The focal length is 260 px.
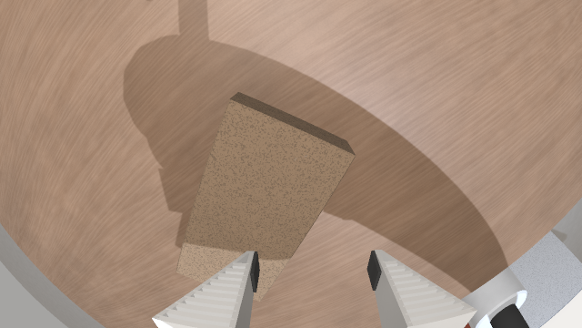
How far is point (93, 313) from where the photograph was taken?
0.24 m

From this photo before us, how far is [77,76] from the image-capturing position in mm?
120

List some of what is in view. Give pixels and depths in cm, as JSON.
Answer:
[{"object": "box", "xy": [260, 190], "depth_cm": 12.8}]

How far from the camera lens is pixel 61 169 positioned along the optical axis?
0.484 feet

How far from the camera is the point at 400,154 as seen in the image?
5.70 inches

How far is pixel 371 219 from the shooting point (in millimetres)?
164

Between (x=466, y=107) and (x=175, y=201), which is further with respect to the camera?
(x=175, y=201)

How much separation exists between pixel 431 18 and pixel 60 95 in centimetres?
24.1

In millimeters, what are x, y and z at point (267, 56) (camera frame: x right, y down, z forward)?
(-12, -55, 122)

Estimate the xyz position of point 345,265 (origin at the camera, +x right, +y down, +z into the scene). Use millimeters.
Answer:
(41, 77, 183)

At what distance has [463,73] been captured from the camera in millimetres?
123

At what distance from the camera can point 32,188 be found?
15.6cm

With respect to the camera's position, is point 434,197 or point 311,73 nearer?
point 311,73

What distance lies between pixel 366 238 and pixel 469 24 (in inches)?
6.18

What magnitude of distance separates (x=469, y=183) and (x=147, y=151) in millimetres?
220

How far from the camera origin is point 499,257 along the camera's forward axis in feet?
0.63

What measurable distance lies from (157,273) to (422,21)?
0.27m
